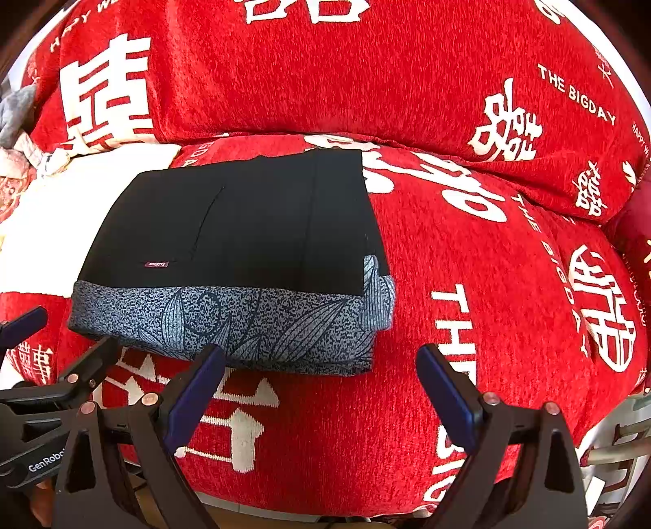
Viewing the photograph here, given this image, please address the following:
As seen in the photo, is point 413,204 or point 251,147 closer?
point 413,204

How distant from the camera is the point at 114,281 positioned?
0.467ft

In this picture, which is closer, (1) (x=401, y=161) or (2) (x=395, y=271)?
(2) (x=395, y=271)

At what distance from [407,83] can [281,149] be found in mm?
237

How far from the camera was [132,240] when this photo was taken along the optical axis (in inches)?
6.65

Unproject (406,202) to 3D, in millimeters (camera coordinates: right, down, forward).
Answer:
(111, -95, 298)

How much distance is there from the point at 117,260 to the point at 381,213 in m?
0.274

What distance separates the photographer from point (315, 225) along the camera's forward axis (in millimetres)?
182

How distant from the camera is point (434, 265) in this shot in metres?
0.241

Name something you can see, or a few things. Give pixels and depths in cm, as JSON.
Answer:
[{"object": "red sofa", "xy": [468, 285], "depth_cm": 23.0}]

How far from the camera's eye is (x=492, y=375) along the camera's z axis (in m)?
0.181

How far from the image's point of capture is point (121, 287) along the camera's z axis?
140 mm

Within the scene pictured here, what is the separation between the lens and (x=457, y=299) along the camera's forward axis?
0.721ft

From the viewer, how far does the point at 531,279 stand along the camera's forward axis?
0.799ft

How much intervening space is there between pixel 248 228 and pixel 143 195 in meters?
0.141

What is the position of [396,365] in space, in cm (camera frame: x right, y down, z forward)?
(6.2, 7.3, 18.9)

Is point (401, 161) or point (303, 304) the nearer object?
point (303, 304)

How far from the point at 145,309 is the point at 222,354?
0.235 feet
